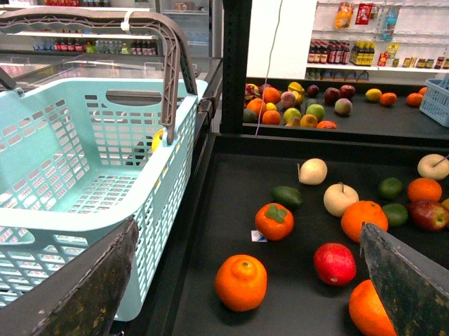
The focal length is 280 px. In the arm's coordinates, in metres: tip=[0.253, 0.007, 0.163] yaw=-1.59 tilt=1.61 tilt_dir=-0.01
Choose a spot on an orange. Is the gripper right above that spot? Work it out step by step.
Orange: at (240, 278)
Spot straight below the gripper: below the image
Error right in the image ≈ 0.027 m
Error up in the image ≈ 0.244 m
Image right, in the arm's axes = (cos(yaw), sin(yaw)) = (cos(-1.59), sin(-1.59)) = (-0.019, -1.000)
Image up, in the arm's axes = (-sin(yaw), cos(yaw)) = (1.000, -0.019)
Move = error right × image right + error up × image up = 0.027 × (-0.019, -1.000) + 0.244 × (1.000, -0.019) = (0.243, -0.032) m
New position = tip + move = (0.253, 0.007) + (0.243, -0.032) = (0.496, -0.025) m
Distance to move = √(0.243² + (-0.032)²) = 0.245 m
Lined up (within 0.02 m)? 0.245 ≥ 0.02, so no
